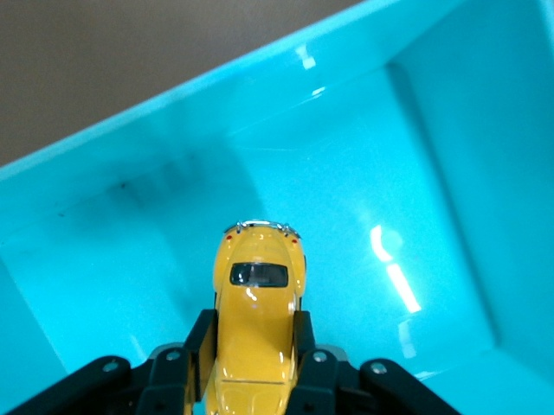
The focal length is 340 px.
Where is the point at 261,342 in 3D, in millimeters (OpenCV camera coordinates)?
(-8, 60, 149)

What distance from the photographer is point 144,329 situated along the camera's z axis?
0.24 m

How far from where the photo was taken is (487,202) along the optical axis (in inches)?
7.71

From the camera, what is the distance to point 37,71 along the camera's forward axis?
0.692ft

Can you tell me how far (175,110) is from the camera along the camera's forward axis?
0.14 m

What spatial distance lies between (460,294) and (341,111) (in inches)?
6.15

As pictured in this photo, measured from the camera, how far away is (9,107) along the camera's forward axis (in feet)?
0.70

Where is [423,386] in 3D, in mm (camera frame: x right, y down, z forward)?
(43, 53, 99)

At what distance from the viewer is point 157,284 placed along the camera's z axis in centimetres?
23.2

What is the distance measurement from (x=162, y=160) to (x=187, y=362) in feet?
0.43

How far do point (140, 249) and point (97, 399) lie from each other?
0.14m

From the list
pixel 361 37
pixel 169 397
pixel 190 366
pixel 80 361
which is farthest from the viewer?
pixel 80 361

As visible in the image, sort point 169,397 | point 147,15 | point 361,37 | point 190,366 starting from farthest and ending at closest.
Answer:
point 147,15 → point 361,37 → point 190,366 → point 169,397

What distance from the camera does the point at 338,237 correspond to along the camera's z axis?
23.2 cm

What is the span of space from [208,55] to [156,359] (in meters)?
0.18

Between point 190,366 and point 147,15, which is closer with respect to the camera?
point 190,366

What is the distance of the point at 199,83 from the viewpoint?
12.6cm

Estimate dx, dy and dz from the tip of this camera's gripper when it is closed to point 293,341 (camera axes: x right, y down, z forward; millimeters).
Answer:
(17, -1, -17)

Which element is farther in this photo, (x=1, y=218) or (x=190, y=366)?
(x=1, y=218)

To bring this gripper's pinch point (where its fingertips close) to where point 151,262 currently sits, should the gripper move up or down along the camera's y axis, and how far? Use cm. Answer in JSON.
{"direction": "up", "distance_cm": 2.3}

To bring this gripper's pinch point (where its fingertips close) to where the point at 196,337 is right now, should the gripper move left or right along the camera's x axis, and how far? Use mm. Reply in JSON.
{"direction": "left", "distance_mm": 22}

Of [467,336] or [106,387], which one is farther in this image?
[467,336]

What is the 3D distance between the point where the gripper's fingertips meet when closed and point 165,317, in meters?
0.10

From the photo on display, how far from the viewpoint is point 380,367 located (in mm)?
107

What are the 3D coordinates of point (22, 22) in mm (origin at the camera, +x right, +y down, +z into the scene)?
(-160, -116, 207)

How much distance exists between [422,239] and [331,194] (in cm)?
7.3

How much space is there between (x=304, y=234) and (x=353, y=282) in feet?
0.16
